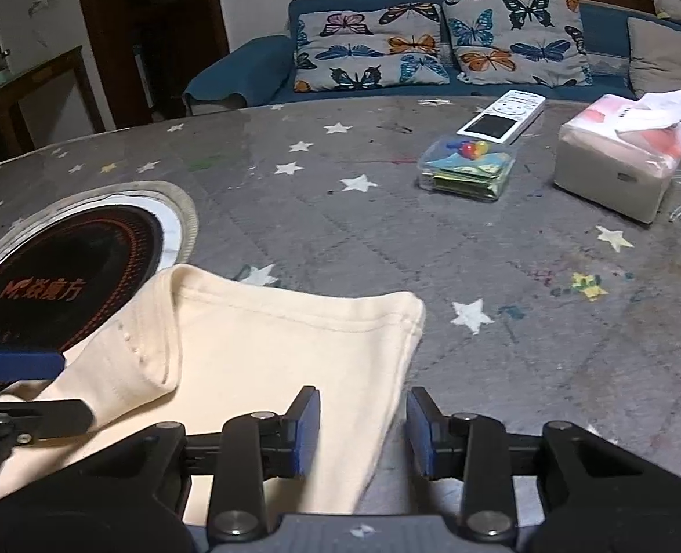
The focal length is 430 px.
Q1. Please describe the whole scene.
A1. A robot gripper is over a table with a grey, star-patterned cover, where a cream cloth lies close by. Farther back are a small clear plastic container, a white device with a dark screen and a pack of tissues. Behind the table is a blue sofa with butterfly-patterned cushions.

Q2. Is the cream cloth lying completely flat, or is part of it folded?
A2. Part of the cream cloth is folded over on its left side.

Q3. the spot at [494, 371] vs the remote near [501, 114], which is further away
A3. the remote near [501, 114]

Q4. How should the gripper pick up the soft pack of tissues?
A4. Grip it gently by its sides so the soft pack isn't crushed.

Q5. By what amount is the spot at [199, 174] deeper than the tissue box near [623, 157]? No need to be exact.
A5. about 15 centimeters

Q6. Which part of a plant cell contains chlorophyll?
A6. The chloroplasts

